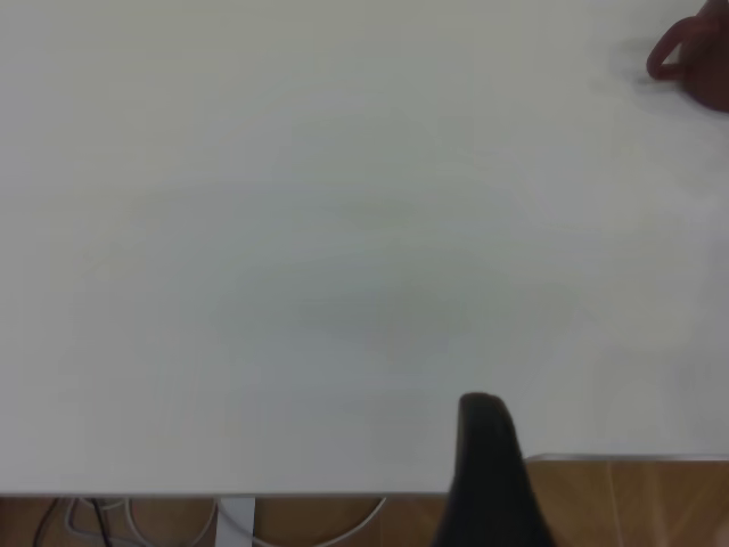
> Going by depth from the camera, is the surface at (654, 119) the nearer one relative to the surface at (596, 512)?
Yes
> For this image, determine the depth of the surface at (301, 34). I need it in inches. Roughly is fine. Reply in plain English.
From where the picture was taken, the surface at (301, 34) is about 24 in away.
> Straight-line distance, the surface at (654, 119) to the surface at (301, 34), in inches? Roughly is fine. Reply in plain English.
The distance of the surface at (654, 119) from the surface at (301, 34) is about 12 in.
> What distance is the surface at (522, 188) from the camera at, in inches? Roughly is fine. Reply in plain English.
The surface at (522, 188) sits 21 in from the camera.
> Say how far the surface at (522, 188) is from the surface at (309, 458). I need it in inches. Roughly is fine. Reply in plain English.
The Euclidean distance from the surface at (522, 188) to the surface at (309, 458) measures 10 in.
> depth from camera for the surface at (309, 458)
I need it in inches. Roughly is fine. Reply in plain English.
Relative to the camera, the surface at (309, 458) sits at a depth of 18 in.
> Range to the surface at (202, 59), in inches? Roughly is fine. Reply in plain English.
The distance from the camera to the surface at (202, 59) comes out to 23 in.
